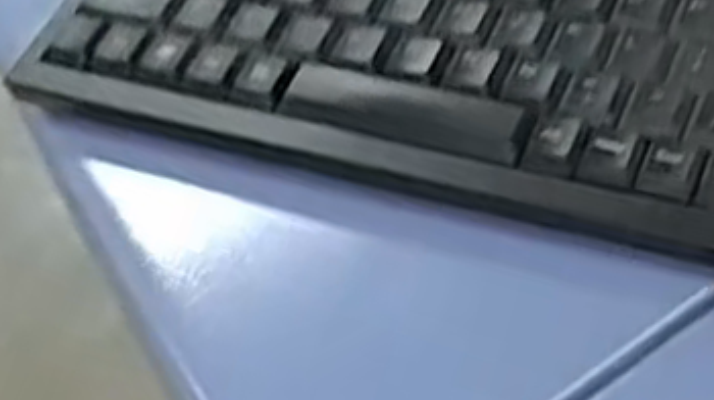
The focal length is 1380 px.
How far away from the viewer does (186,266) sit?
1.347ft

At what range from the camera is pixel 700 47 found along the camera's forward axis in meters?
0.40

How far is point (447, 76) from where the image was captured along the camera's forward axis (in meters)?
0.41

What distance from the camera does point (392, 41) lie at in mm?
422

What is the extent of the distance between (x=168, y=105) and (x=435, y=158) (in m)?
0.09

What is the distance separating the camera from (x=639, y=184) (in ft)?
1.22

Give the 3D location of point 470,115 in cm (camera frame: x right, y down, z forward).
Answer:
(3.3, -2.5, 40.1)

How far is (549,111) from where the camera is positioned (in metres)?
0.39

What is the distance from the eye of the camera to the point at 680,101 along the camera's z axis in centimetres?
38.5

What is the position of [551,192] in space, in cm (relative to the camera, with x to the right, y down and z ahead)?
(5.4, -0.2, 38.3)

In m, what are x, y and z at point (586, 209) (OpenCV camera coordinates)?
(0.063, 0.003, 0.378)

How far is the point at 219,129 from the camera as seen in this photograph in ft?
1.39

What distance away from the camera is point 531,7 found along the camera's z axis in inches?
16.50
